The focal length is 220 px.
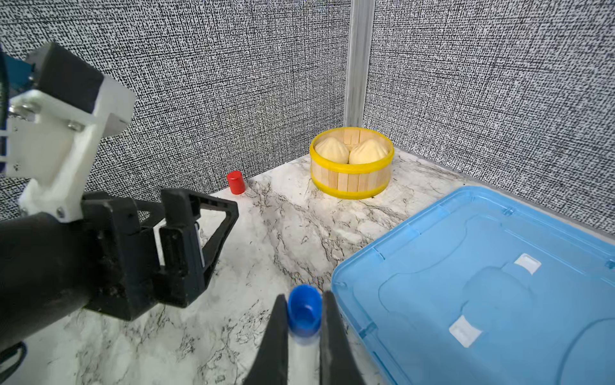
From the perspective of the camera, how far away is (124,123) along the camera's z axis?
148mm

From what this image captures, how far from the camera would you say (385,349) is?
214mm

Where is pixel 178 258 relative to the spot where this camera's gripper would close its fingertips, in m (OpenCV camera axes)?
(-0.073, -0.008, 0.038)

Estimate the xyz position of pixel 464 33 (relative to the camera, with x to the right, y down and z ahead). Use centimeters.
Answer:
(30.9, -26.0, 39.7)

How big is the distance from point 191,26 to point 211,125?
0.16 meters

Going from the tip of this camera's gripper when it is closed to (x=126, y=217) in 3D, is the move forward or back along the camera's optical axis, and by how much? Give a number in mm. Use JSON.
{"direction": "forward", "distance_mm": 24}

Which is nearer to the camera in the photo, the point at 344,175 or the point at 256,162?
the point at 344,175

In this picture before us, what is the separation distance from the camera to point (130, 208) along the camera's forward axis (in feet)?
0.40

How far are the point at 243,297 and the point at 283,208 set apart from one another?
0.522ft

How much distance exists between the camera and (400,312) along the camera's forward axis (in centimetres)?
23.8

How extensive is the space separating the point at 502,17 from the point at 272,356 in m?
0.54

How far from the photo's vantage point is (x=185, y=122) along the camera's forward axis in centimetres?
42.8

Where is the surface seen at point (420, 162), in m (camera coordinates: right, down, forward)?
(0.271, -0.046, 0.477)

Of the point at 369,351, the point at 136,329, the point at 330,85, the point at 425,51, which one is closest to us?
the point at 369,351

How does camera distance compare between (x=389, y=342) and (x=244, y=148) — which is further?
(x=244, y=148)

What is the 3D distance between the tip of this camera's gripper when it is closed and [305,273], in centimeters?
20.6

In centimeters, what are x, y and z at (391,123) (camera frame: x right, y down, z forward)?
(25.3, -15.5, 58.3)

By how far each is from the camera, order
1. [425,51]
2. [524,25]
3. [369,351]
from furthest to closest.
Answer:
[425,51] > [524,25] > [369,351]

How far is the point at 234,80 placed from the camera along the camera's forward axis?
447mm

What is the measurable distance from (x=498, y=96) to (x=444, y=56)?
0.403 ft

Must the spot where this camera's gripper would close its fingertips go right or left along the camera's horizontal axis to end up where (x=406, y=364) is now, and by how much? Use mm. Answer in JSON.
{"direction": "right", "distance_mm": 104}

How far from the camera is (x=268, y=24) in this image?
1.435 feet

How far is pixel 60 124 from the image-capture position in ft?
0.41

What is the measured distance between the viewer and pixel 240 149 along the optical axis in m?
0.52

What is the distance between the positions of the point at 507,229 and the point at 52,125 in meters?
0.49

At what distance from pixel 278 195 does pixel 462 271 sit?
30.2 cm
